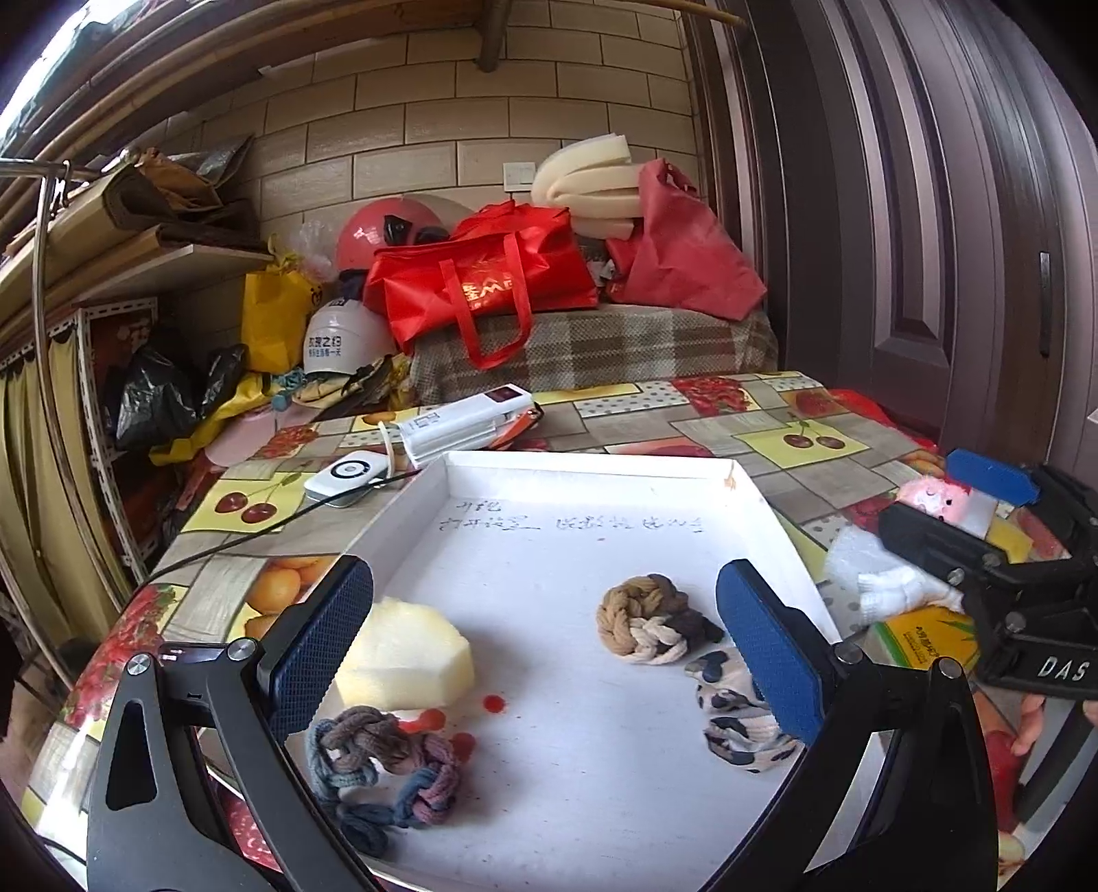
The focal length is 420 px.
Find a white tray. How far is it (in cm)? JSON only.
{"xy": [596, 785], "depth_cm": 12.7}
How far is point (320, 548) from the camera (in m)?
0.294
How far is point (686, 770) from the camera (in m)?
0.128
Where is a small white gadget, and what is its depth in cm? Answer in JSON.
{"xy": [471, 423], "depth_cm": 44.4}
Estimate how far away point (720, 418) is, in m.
0.529
